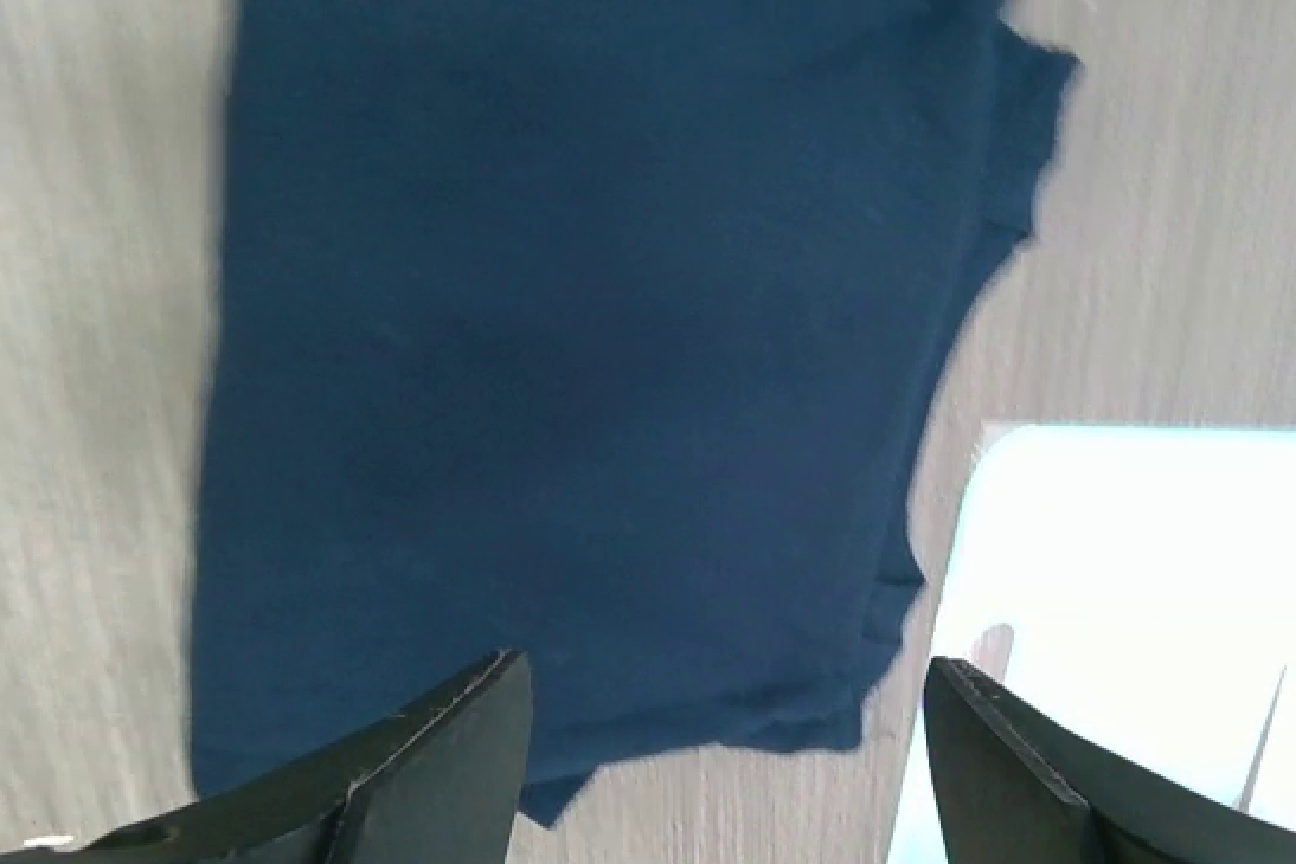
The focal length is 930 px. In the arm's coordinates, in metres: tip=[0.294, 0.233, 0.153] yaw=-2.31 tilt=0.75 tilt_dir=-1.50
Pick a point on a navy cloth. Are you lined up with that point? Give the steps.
Navy cloth: at (602, 278)
Where the gripper would land if lowered straight down: (484, 487)
Gap right in the picture ≈ 0.035 m
Gap up in the picture ≈ 0.052 m
Picture right, in the arm's axes = (cos(yaw), sin(yaw)) = (cos(-2.31), sin(-2.31)) = (-0.674, -0.739)
Picture up, in the arm's axes = (-sin(yaw), cos(yaw)) = (0.739, -0.674)
Move = gap right · picture right + gap up · picture up = 0.035 · (-0.674, -0.739) + 0.052 · (0.739, -0.674) = (0.015, -0.061) m
Goal = tip + move = (0.294, 0.233) + (0.015, -0.061) = (0.309, 0.172) m
Distance to move = √(0.015² + (-0.061)²) = 0.063 m
Lined up (within 0.02 m)? 0.063 ≥ 0.02, so no
